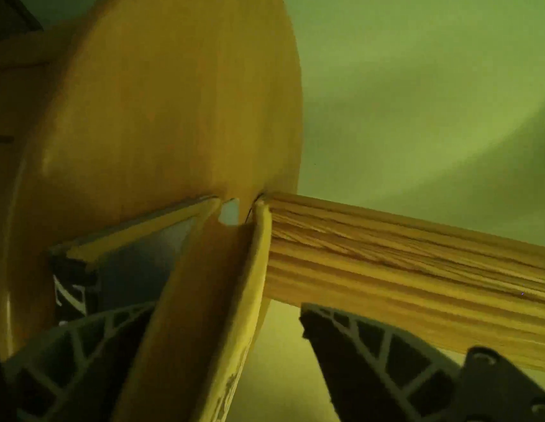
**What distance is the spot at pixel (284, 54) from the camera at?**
33 cm

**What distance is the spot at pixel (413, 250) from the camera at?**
27 cm

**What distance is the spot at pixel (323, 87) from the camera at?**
58 cm

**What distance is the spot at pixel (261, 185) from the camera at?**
34 cm

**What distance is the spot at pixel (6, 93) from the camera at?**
15 cm

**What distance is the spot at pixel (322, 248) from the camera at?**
29 cm

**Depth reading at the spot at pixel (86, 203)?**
12 cm

